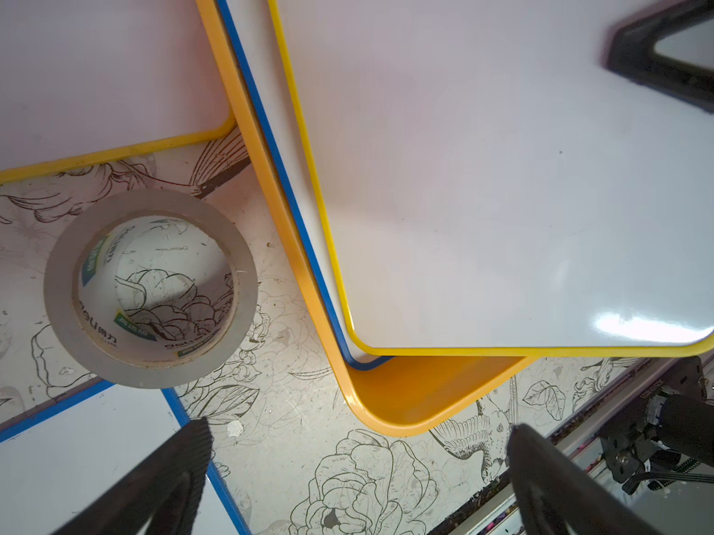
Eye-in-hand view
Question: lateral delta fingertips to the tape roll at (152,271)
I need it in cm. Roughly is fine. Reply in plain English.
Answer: The sideways correction needed to align the end effector with the tape roll at (152,271) is 14 cm left.

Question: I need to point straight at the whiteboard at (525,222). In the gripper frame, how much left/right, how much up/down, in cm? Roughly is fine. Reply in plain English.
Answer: The sideways and vertical offset from the gripper's axis to the whiteboard at (525,222) is 8 cm right and 4 cm up.

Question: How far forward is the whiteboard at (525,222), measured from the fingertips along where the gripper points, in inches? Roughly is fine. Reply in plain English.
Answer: The remaining forward travel before the fingers are even with the whiteboard at (525,222) is 3 in.

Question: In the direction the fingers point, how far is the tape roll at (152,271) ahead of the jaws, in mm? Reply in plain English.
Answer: The tape roll at (152,271) lies ahead of the gripper tips, along the gripper axis, by 122 mm.

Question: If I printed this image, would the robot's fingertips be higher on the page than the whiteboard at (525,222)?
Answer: No.

